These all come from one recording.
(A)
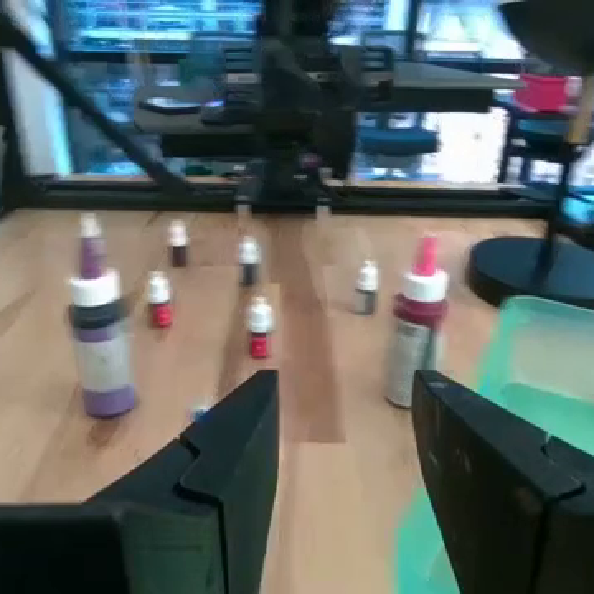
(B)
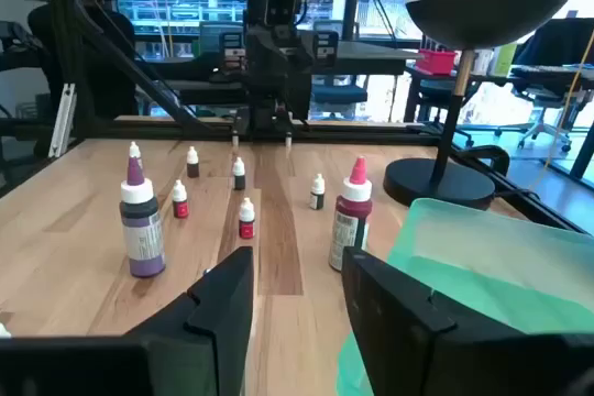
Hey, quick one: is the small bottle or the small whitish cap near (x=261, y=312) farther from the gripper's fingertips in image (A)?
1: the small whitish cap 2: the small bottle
1
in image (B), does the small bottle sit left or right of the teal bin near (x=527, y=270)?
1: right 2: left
2
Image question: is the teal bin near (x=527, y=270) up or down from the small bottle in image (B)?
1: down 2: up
1
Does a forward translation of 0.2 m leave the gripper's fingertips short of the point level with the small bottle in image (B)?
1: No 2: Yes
2
